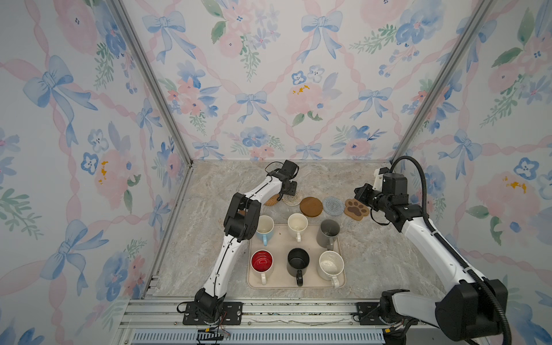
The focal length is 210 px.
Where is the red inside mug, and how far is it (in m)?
(262, 260), 0.849 m
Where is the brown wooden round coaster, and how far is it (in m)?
(311, 206), 1.042 m
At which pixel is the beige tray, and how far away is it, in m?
(279, 278), 0.833 m
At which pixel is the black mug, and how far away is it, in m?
(297, 262), 0.860 m
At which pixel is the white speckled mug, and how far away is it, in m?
(331, 264), 0.852 m
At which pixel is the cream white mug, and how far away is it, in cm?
(297, 222), 92.8 cm
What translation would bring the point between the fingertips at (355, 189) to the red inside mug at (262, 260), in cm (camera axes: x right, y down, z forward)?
-36.7, 28.0, 0.9
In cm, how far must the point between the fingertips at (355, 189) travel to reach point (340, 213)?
21.1
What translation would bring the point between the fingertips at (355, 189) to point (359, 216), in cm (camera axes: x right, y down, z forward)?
7.6, 12.7, 16.3
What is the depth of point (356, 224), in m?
0.984
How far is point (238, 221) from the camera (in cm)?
67.0
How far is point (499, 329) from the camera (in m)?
0.411
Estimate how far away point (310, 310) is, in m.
0.772
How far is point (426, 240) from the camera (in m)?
0.503
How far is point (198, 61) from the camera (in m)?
0.855
